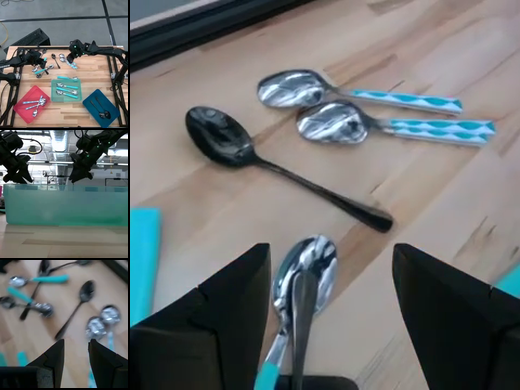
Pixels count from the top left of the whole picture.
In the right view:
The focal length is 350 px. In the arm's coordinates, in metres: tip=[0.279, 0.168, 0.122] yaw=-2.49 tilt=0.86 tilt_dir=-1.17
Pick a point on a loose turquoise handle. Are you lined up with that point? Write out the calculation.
Loose turquoise handle: at (140, 260)
Spot straight below the gripper: (260, 317)
Offset right in the image ≈ -0.074 m
Offset up in the image ≈ 0.026 m
Image right, in the arm's axes = (cos(yaw), sin(yaw)) = (cos(-2.49), sin(-2.49)) = (-0.795, -0.606)
Image up, in the arm's axes = (-sin(yaw), cos(yaw)) = (0.606, -0.795)
Move = offset right × image right + offset up × image up = -0.074 × (-0.795, -0.606) + 0.026 × (0.606, -0.795) = (0.075, 0.024) m
Target = tip + move = (0.279, 0.168) + (0.075, 0.024) = (0.354, 0.192) m
Distance to move = √(0.075² + 0.024²) = 0.079 m
Lined up (within 0.02 m)? 0.079 ≥ 0.02, so no
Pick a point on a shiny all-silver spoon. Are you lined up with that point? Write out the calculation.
Shiny all-silver spoon: at (308, 272)
Spot straight below the gripper: (260, 317)
Offset right in the image ≈ 0.026 m
Offset up in the image ≈ 0.026 m
Image right, in the arm's axes = (cos(yaw), sin(yaw)) = (cos(-2.49), sin(-2.49)) = (-0.795, -0.606)
Image up, in the arm's axes = (-sin(yaw), cos(yaw)) = (0.606, -0.795)
Move = offset right × image right + offset up × image up = 0.026 × (-0.795, -0.606) + 0.026 × (0.606, -0.795) = (-0.005, -0.036) m
Target = tip + move = (0.279, 0.168) + (-0.005, -0.036) = (0.274, 0.132) m
Distance to move = √((-0.005)² + (-0.036)²) = 0.036 m
Lined up (within 0.02 m)? 0.036 ≥ 0.02, so no
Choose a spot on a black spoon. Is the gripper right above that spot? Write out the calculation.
Black spoon: at (226, 139)
Spot straight below the gripper: (260, 317)
Offset right in the image ≈ -0.035 m
Offset up in the image ≈ 0.114 m
Image right, in the arm's axes = (cos(yaw), sin(yaw)) = (cos(-2.49), sin(-2.49)) = (-0.795, -0.606)
Image up, in the arm's axes = (-sin(yaw), cos(yaw)) = (0.606, -0.795)
Move = offset right × image right + offset up × image up = -0.035 × (-0.795, -0.606) + 0.114 × (0.606, -0.795) = (0.097, -0.069) m
Target = tip + move = (0.279, 0.168) + (0.097, -0.069) = (0.376, 0.099) m
Distance to move = √(0.097² + (-0.069)²) = 0.119 m
Lined up (within 0.02 m)? 0.119 ≥ 0.02, so no
